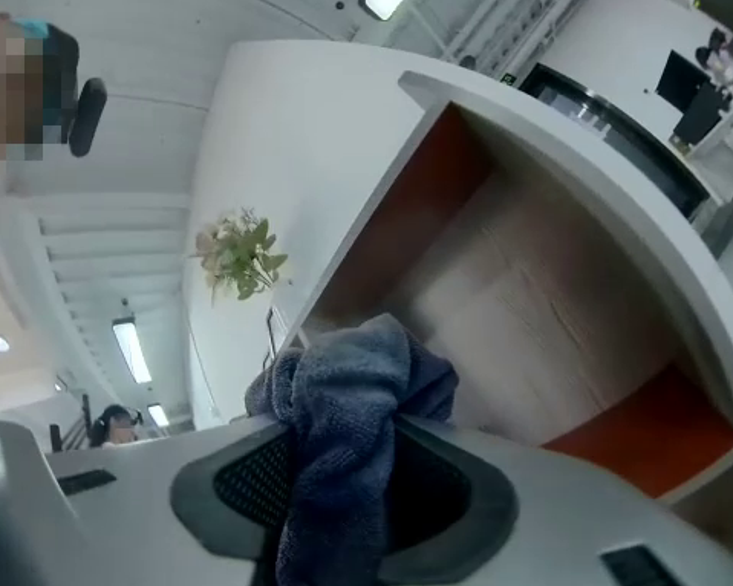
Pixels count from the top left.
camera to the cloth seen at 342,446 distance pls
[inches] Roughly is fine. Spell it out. Three inches.
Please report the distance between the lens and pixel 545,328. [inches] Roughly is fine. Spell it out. Nine inches.
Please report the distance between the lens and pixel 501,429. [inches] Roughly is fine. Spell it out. Ten inches.
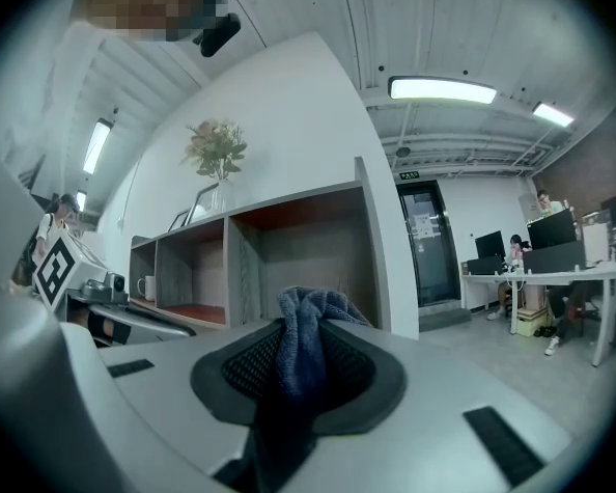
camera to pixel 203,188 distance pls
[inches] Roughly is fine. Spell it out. Twenty-one inches.
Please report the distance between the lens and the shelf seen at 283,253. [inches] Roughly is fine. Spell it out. Fifteen inches.
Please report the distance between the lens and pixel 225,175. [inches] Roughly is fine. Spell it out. Fifteen inches.
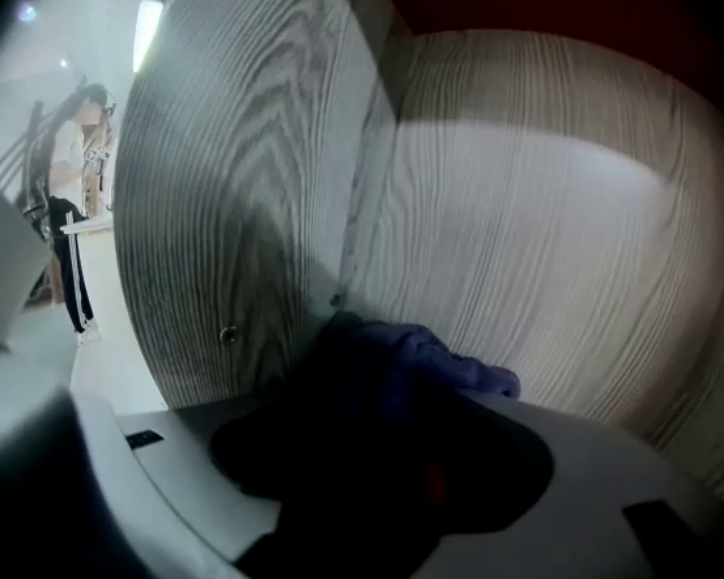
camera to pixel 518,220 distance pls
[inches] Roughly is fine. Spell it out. Three inches.
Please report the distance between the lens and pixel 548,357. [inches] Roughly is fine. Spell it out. Three inches.
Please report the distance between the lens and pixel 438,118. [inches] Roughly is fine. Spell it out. Four inches.
